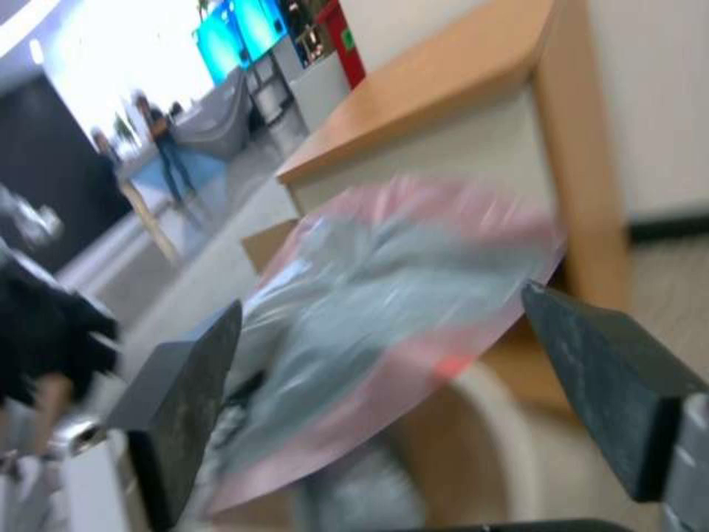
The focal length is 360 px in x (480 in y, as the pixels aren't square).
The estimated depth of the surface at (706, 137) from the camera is 59 cm.
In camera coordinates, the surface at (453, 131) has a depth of 42 cm.
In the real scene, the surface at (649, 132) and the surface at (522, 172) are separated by 41 cm, point to point.
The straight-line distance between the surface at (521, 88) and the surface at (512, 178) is 8 cm.
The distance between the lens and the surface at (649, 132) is 62 cm.
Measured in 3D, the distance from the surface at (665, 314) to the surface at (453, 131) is 46 cm.
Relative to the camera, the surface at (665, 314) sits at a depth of 58 cm.
